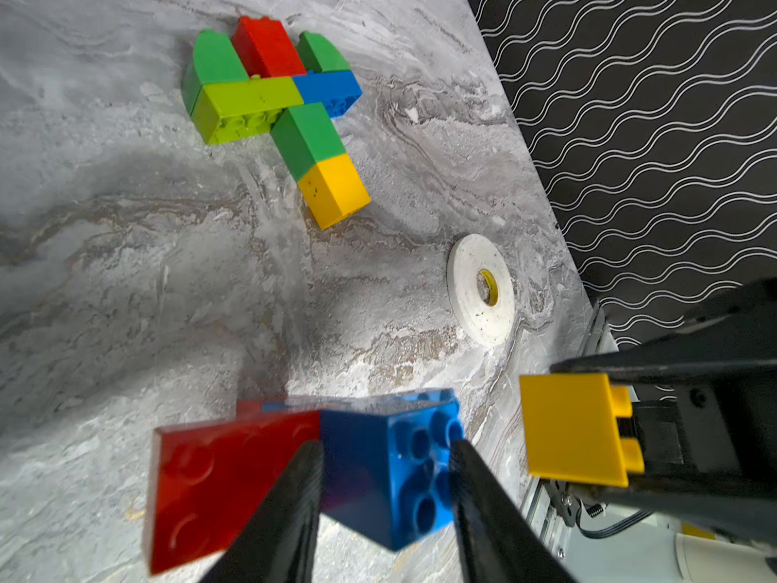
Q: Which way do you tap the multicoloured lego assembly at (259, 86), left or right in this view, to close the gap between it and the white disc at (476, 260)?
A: right
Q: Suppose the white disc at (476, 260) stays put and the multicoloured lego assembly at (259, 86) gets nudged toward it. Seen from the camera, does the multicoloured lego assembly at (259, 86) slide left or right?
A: right
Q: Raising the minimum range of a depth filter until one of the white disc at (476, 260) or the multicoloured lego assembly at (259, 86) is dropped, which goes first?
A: the multicoloured lego assembly
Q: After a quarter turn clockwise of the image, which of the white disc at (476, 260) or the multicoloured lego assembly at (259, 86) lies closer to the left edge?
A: the white disc
